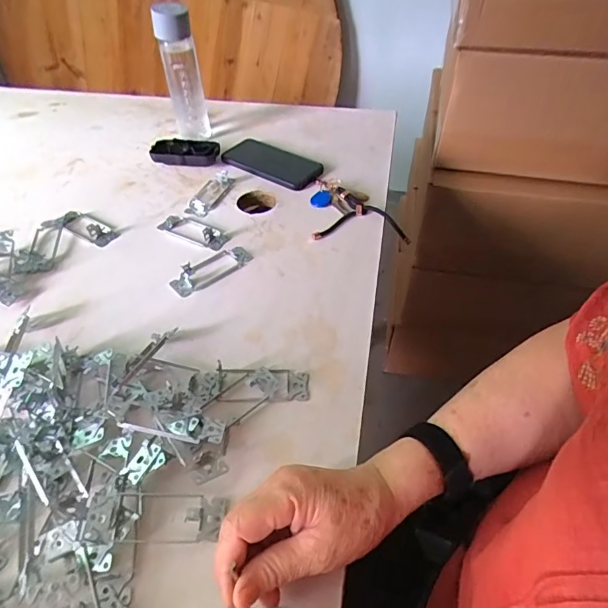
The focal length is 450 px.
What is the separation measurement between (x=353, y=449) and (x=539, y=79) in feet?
2.013

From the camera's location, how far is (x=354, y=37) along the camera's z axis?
1.331 meters

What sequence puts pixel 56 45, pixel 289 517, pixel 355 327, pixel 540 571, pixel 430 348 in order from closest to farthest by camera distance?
pixel 540 571 → pixel 289 517 → pixel 355 327 → pixel 430 348 → pixel 56 45

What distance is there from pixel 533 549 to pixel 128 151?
31.29 inches

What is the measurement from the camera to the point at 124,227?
0.642 metres

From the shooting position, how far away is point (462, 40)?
606 mm

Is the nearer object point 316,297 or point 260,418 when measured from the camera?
point 260,418

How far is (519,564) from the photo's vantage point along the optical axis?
25.9 centimetres

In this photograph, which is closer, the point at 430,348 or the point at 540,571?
the point at 540,571

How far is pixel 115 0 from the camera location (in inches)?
53.72

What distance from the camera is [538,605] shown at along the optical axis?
23.2 centimetres

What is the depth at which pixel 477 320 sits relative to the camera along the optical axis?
1066 millimetres

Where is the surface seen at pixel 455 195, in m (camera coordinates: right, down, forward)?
(0.272, -0.194, 0.813)

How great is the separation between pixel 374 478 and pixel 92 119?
855 mm

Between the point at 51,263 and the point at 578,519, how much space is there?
0.608 metres

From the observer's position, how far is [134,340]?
0.507 metres

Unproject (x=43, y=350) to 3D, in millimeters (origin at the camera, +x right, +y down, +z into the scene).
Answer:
(-265, 47, 462)

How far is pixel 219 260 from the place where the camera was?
1.906 ft

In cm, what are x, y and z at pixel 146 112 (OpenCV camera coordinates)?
(-30.5, -37.0, 87.7)

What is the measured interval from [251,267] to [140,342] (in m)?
0.162

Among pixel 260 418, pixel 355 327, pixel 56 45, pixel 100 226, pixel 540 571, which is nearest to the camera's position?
pixel 540 571

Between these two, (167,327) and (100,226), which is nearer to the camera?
(167,327)
